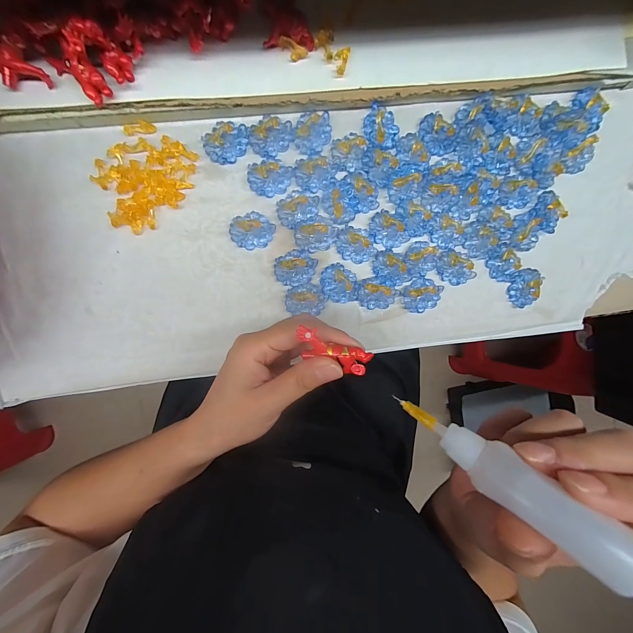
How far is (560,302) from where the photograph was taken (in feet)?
0.887

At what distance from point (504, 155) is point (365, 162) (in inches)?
5.28

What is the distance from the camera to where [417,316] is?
259 millimetres

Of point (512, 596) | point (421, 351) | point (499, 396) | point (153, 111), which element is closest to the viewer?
point (153, 111)

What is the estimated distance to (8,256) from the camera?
219 millimetres

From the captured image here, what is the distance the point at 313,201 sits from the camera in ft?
0.783

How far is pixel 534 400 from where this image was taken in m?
1.096

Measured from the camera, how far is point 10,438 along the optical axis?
2.766ft

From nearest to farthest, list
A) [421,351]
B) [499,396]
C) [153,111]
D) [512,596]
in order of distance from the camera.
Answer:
[153,111] < [512,596] < [421,351] < [499,396]

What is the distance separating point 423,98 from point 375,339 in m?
0.214

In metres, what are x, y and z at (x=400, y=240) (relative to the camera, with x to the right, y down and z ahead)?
(0.077, -0.070, 0.250)

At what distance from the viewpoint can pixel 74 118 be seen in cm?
21.0

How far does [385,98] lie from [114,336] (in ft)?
1.002

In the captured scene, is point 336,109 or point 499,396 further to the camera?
point 499,396

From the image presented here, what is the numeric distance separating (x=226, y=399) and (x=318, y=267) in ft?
0.450

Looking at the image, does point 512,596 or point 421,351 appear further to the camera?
point 421,351

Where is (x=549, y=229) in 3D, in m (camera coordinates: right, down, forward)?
(0.216, -0.081, 0.254)

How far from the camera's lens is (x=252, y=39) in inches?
8.30

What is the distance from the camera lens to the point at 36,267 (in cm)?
22.5

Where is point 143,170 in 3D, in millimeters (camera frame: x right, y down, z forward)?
(-141, -119, 222)

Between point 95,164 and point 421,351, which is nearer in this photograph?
point 95,164

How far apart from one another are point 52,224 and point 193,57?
173 millimetres

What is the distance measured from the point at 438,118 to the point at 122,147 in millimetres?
268
